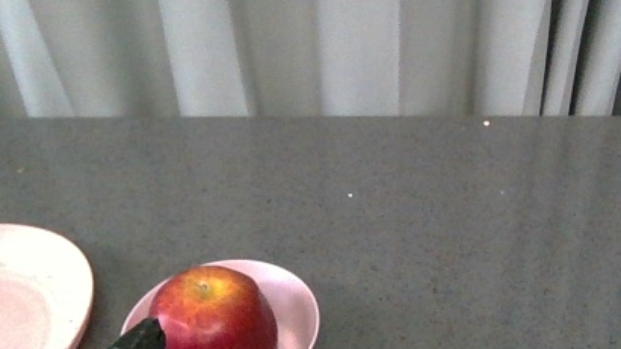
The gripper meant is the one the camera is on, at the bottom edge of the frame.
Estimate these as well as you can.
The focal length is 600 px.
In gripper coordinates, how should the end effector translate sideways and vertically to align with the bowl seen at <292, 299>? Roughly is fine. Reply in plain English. It's 57 mm to the left and 187 mm down.
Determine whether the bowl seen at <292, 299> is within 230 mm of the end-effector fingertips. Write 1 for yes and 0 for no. 0
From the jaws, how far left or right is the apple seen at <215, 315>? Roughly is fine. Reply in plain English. Approximately 92 mm to the left.
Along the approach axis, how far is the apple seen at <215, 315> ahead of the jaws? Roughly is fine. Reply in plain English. Approx. 183 mm.
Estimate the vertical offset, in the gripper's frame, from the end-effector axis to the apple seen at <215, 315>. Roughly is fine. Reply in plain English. Move 154 mm down.
